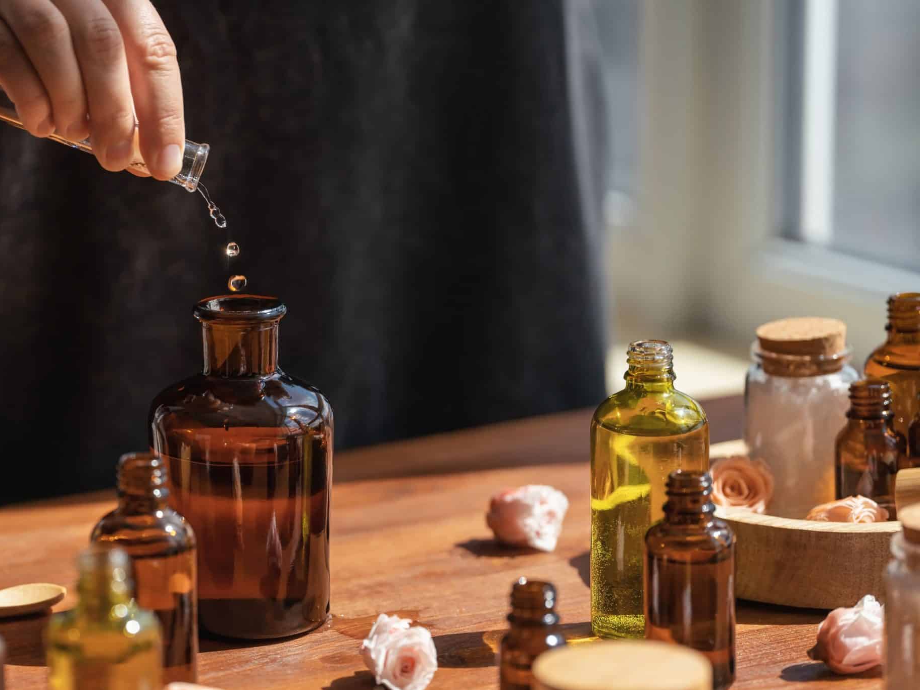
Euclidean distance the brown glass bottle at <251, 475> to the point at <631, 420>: 5.6 inches
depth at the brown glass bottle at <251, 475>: 33.9 inches
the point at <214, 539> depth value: 34.1 inches
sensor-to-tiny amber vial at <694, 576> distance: 31.4 inches
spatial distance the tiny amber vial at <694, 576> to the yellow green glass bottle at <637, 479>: 2.8 inches
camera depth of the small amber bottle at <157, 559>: 31.1 inches
